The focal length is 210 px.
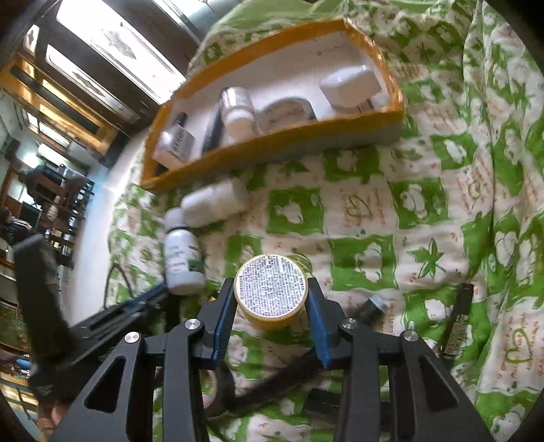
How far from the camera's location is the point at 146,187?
8.89 inches

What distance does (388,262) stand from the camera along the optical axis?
0.118m

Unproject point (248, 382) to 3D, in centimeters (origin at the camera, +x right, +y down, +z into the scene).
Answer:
(-1.7, 11.6, 12.6)

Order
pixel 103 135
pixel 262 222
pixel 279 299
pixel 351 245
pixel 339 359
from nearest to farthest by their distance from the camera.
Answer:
pixel 339 359, pixel 279 299, pixel 351 245, pixel 262 222, pixel 103 135

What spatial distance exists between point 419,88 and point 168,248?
0.289m

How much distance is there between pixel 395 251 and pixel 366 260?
0.021m

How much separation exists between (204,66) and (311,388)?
19.41 inches

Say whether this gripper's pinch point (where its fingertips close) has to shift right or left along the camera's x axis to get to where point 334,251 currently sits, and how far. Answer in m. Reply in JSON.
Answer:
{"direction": "right", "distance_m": 0.041}

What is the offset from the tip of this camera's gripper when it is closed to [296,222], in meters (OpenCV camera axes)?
(0.017, -0.041, 0.021)

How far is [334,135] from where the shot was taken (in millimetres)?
134

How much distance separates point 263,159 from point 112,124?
9.708 ft

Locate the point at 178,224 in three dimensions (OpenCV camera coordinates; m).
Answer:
(-0.089, -0.004, 0.187)

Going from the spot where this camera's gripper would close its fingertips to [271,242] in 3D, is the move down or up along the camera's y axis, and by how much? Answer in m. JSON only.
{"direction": "up", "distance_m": 0.026}

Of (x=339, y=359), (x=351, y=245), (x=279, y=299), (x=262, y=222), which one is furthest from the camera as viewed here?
(x=262, y=222)

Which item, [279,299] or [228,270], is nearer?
[279,299]

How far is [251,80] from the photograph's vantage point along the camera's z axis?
237 millimetres

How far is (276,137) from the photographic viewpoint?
14.1 centimetres

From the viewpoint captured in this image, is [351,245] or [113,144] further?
[113,144]

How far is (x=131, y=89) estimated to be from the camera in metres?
1.294

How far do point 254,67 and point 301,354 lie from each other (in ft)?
1.103

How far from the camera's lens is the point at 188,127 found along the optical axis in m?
0.271

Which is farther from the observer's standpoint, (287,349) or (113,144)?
(113,144)

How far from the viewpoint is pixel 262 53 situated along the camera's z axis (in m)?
0.215

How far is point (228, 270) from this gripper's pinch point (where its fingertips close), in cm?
5.4

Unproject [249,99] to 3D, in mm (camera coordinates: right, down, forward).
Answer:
(-23, -141, 197)

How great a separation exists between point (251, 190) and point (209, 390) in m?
0.186

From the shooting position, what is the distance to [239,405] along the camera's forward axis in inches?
4.34
